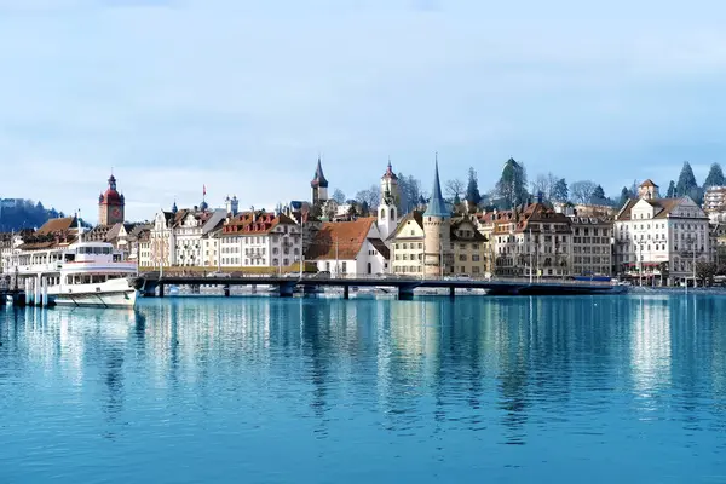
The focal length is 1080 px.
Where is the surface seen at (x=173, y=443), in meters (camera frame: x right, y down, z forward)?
(-5.86, 6.23, 33.34)

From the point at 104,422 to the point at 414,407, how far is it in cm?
1113

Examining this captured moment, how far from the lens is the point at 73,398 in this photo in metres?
42.0

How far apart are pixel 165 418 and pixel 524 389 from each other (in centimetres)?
1528

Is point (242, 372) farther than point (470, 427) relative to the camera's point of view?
Yes

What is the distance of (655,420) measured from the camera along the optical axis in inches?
1471

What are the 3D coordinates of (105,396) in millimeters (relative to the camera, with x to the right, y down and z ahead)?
(-10133, 6080, 42469)

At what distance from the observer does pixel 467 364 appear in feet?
176

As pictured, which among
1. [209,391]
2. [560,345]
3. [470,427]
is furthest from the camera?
[560,345]

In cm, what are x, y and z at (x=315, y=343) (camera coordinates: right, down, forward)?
(-294, 622, 6638)

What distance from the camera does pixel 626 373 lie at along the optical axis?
50.6 m

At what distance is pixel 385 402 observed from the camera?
40812 millimetres

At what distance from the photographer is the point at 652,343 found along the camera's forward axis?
6788 cm

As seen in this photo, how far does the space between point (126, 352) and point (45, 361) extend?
531 centimetres

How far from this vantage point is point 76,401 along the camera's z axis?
4141 centimetres

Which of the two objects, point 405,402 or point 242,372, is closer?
point 405,402

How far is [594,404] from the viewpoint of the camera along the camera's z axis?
4044cm

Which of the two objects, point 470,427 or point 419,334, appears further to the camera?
point 419,334

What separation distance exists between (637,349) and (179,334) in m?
30.3

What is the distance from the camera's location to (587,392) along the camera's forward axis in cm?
4356

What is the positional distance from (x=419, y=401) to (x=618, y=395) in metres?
8.27

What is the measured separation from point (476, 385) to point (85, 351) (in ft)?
83.6

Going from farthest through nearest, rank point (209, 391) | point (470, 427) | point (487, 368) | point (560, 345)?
1. point (560, 345)
2. point (487, 368)
3. point (209, 391)
4. point (470, 427)
